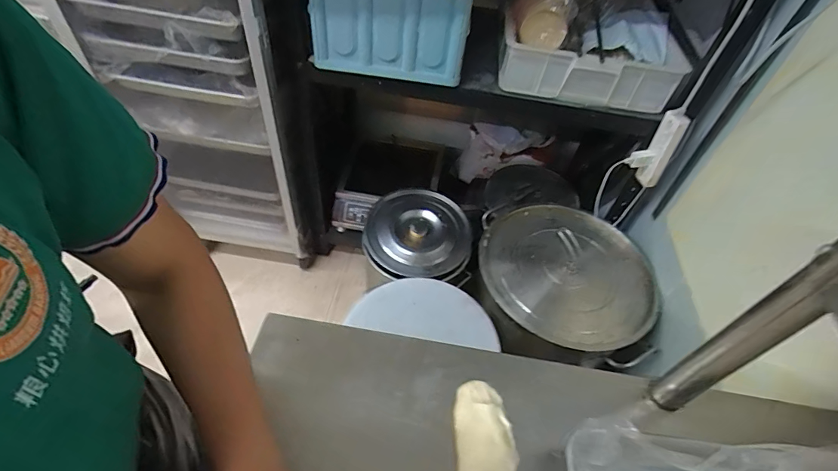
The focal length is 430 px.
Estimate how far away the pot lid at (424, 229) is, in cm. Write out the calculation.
Edge pixels: (361, 236), (473, 236)
Actual span ≈ 33.4 cm
Apparent span = 473 - 361 = 112 px
Distance from the camera = focal length × actual span / apparent span = 430 × 33.4 / 112 = 128.2 cm
